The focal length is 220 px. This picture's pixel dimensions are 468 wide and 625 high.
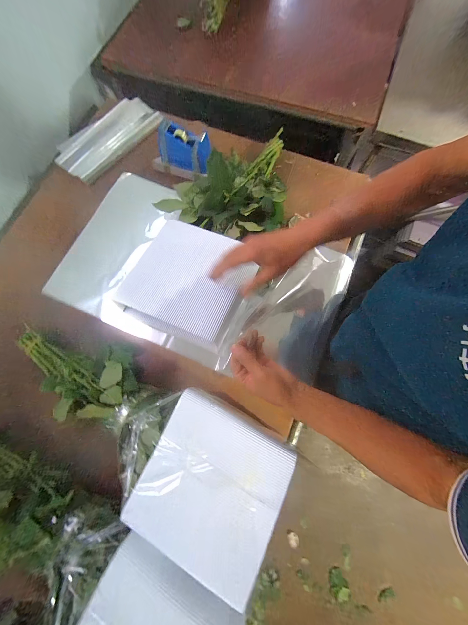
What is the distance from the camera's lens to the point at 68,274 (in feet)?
1.834

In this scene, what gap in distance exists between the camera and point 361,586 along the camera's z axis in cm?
94.7

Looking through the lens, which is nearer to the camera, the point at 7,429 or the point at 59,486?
the point at 59,486

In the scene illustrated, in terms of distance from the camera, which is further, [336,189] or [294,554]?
[294,554]

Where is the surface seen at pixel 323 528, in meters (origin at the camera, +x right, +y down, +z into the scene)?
(0.431, 1.044, 1.056)

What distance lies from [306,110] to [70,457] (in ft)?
3.663

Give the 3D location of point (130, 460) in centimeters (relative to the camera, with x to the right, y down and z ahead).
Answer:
(-17.9, 25.5, 37.6)

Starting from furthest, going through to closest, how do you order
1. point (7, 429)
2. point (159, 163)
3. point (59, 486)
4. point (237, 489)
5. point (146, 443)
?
point (159, 163) > point (7, 429) > point (59, 486) > point (146, 443) > point (237, 489)

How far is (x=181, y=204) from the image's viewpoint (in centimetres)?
48.9

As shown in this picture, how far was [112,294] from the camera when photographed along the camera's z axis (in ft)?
1.822

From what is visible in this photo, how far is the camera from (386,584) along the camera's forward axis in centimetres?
95.9

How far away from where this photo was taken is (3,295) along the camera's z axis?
66.6 cm

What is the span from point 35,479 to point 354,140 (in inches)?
47.37

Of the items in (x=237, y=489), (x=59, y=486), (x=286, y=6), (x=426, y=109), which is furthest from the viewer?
(x=286, y=6)

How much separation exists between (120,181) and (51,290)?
13.90 inches

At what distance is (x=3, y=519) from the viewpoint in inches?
14.29

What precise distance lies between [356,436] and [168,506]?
0.298 m

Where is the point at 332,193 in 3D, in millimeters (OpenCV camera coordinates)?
(297, -359, 658)

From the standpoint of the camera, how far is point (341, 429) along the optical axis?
0.316 m

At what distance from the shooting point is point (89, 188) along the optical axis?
63.4cm

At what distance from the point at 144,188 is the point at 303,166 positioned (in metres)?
0.480

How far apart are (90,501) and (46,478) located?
0.339ft

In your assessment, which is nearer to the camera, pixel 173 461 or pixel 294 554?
pixel 173 461
